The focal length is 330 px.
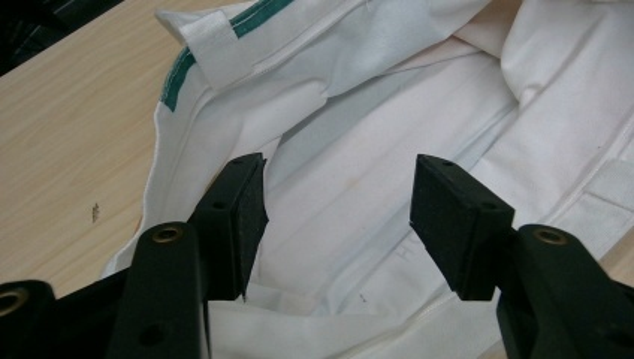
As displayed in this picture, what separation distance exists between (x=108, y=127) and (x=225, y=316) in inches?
8.56

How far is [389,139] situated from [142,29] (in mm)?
282

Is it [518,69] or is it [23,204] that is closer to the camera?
[518,69]

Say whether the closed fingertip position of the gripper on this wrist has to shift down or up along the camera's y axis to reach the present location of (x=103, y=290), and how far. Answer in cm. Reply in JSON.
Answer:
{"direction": "down", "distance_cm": 2.2}

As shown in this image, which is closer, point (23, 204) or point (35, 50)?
point (23, 204)

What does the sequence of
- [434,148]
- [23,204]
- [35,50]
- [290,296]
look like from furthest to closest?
[35,50] → [23,204] → [434,148] → [290,296]

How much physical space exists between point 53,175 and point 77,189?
31 millimetres

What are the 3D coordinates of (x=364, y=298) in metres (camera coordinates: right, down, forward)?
(0.025, 0.063, 0.173)

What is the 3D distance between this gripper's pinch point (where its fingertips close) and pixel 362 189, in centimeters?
11.4

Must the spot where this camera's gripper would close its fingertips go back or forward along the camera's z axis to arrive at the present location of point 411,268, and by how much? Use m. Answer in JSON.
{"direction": "forward", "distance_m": 0.064}

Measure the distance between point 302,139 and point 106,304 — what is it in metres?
0.191

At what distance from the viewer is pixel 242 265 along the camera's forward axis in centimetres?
8.3

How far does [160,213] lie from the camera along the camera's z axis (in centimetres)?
14.5

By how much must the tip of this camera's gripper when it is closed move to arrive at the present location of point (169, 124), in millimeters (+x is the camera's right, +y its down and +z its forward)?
(-77, -27, 36)

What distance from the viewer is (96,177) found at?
266 mm

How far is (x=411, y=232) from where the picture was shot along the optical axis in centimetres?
18.8

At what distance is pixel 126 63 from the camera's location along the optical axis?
0.315 m

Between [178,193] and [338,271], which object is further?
[338,271]

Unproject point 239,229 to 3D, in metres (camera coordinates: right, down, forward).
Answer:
(-0.019, 0.013, 0.082)

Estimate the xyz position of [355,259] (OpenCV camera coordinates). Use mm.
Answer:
(23, 49, 199)

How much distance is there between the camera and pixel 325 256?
20.9 cm

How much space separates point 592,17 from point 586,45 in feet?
0.077

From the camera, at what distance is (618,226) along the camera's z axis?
159 millimetres

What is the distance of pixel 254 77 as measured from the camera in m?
0.180

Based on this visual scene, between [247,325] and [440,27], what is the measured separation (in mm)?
231

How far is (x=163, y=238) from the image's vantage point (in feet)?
0.242

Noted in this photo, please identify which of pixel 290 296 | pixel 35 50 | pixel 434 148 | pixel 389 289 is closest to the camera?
pixel 389 289
